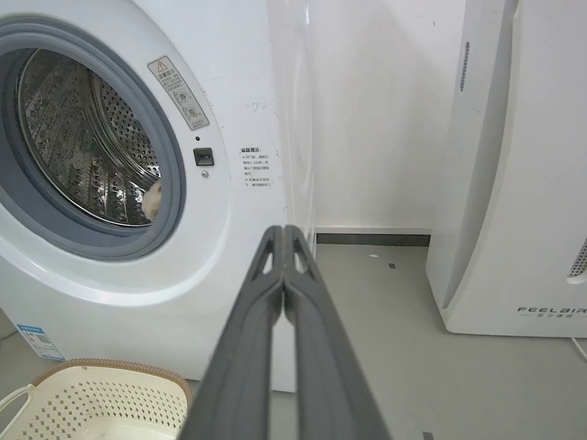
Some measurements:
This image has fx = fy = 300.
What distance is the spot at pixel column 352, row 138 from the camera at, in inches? 32.0
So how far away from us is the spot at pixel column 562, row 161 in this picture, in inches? 17.2
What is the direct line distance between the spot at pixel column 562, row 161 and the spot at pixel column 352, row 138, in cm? 46.1
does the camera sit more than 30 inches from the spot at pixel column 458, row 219 Nope.
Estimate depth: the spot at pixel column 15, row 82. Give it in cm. 41.5
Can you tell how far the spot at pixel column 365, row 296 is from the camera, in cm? 79.8
